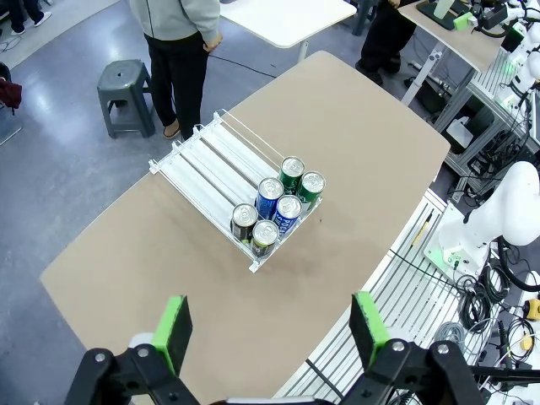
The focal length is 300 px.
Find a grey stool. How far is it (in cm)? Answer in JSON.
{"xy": [121, 86], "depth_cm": 146.4}
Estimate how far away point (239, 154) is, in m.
0.80
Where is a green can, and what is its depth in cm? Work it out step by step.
Position in the image: (293, 168)
Opposite edges: (279, 172), (299, 178)
Apparent size = sqrt((299 - 279)^2 + (178 - 172)^2) = 21 px
True size: about 4.5 cm
Depth = focal length * true size / apparent size = 300 * 4.5 / 21 = 64.3 cm
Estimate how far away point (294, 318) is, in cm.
65.1
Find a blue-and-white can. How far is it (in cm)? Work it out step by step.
Position in the image: (289, 206)
Opposite edges: (276, 214), (297, 218)
Apparent size = sqrt((297 - 276)^2 + (218 - 214)^2) = 21 px
True size: about 4.3 cm
Depth = focal length * true size / apparent size = 300 * 4.3 / 21 = 61.4 cm
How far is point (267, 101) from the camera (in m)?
0.89
